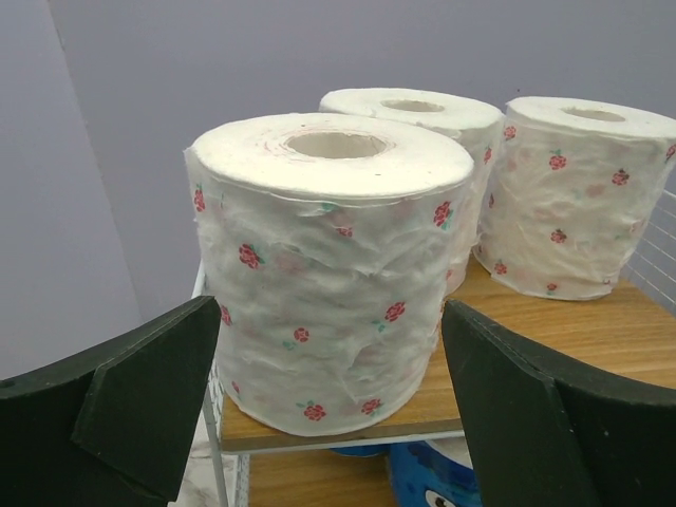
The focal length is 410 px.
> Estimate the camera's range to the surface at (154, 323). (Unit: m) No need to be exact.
0.12 metres
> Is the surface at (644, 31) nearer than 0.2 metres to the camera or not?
no
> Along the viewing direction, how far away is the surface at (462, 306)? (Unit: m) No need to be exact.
0.13 metres
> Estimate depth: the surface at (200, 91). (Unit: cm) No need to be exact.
53 centimetres
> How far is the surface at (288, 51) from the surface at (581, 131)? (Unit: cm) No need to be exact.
39 centimetres
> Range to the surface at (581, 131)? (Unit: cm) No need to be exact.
23 centimetres
